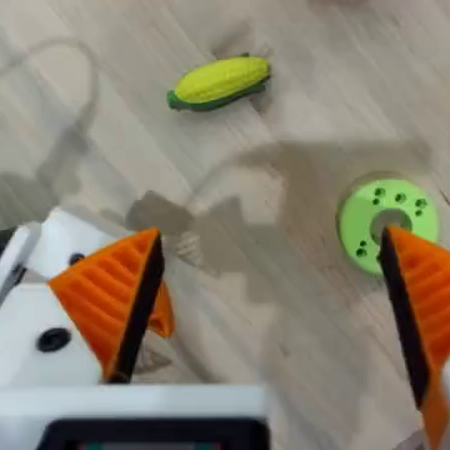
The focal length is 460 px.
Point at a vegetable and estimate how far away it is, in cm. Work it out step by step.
Location: (219, 83)
Endpoints: (167, 101), (270, 66)
Size in the image = sqrt((270 - 167)^2 + (101 - 66)^2) = 109 px
Actual size: about 9.5 cm
Distance = focal length * actual size / size in the image = 460 * 9.5 / 109 = 40.1 cm
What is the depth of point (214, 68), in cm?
39.0
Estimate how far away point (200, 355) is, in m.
0.46
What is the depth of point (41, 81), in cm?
42.4
